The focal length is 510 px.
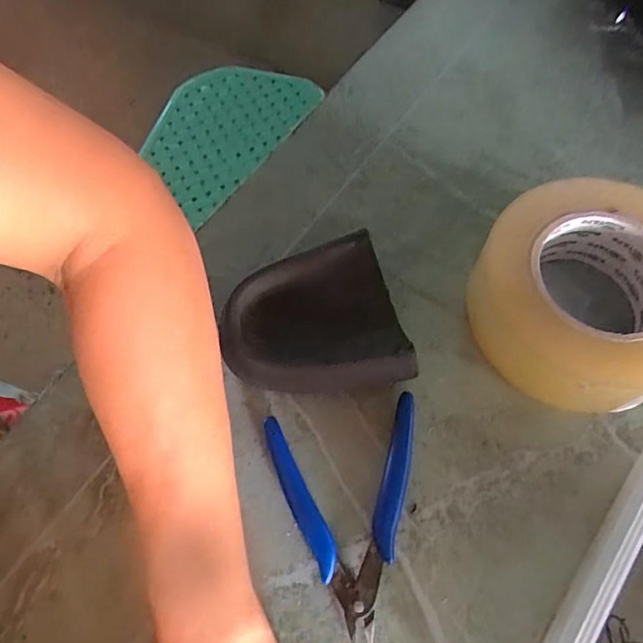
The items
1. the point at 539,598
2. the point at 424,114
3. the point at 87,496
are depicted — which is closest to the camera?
the point at 539,598

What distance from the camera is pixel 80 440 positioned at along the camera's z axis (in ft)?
1.005

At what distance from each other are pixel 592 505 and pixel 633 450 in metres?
0.043

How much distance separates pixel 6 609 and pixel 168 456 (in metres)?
0.150

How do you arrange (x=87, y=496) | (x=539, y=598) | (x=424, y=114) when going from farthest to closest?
(x=424, y=114), (x=87, y=496), (x=539, y=598)

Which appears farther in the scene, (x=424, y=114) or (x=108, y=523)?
(x=424, y=114)

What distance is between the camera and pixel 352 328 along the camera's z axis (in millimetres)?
308

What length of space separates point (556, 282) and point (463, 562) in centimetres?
19.6

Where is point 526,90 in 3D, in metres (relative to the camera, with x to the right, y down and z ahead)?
(0.170, -0.191, 0.419)

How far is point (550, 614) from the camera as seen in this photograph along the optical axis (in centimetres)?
25.9

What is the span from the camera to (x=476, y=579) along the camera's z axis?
0.881ft

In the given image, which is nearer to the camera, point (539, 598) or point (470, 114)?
point (539, 598)

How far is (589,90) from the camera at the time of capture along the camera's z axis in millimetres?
424

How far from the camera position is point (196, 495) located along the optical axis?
0.222 m

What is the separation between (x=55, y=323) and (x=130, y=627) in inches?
59.04

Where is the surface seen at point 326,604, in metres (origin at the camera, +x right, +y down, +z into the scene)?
(0.002, 0.149, 0.266)

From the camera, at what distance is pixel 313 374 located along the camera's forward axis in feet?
0.966

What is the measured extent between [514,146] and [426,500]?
0.952ft

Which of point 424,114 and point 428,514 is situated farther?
point 424,114

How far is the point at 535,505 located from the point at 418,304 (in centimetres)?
14.1

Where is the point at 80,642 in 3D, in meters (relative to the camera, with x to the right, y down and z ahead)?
(-0.125, 0.166, 0.261)

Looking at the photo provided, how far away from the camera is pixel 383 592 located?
0.873 ft

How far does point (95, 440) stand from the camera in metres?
0.307
